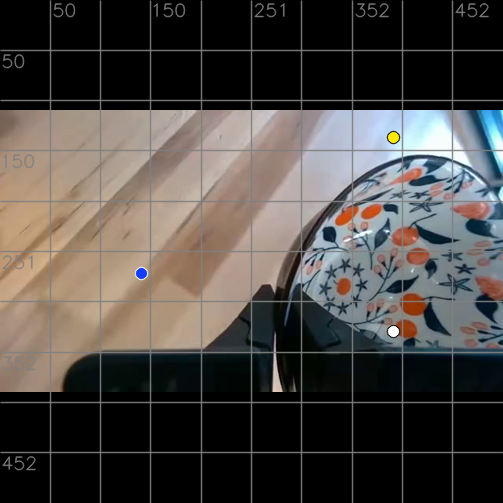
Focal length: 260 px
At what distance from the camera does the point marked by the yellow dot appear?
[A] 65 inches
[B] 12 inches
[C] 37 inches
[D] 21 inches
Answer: B
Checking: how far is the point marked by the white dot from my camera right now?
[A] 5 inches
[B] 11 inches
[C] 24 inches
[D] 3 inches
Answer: A
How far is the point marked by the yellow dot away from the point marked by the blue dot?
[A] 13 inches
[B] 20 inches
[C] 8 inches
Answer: A
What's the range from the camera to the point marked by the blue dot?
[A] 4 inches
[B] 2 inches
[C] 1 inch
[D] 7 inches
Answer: D
